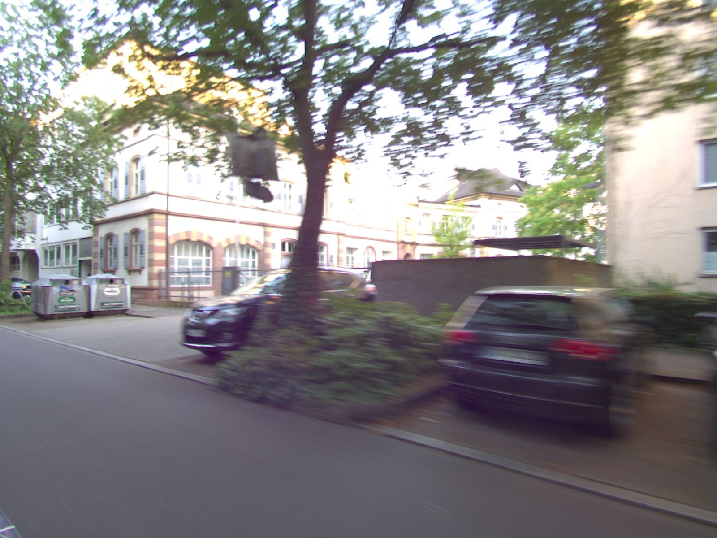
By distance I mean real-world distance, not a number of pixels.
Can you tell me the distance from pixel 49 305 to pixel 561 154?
16.2 metres

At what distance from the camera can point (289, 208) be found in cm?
2851

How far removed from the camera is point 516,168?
10.1 meters

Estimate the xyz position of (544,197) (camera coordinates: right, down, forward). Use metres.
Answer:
(12.51, -4.67, 31.35)

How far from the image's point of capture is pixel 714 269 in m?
15.2

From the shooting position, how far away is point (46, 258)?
3079cm

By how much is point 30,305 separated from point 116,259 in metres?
6.04

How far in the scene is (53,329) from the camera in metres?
13.4

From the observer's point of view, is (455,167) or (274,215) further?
(274,215)

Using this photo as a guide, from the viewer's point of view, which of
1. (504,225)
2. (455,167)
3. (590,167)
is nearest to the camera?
(455,167)

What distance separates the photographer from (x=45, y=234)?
98.8ft

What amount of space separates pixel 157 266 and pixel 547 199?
25.0 m

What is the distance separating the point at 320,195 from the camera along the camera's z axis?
21.7 ft

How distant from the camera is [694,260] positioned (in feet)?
50.6

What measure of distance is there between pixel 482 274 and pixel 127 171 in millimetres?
19255

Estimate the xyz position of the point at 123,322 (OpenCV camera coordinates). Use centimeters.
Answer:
(-839, 185, 1541)

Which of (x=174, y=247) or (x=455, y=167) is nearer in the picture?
(x=455, y=167)

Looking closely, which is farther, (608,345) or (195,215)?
(195,215)

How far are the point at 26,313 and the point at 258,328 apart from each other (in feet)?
49.6

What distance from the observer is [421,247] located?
4096 cm

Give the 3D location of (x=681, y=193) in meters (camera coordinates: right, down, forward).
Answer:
(10.63, -2.43, 15.65)

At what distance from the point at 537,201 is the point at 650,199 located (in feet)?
53.0

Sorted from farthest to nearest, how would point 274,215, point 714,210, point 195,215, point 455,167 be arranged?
point 274,215 > point 195,215 > point 714,210 > point 455,167
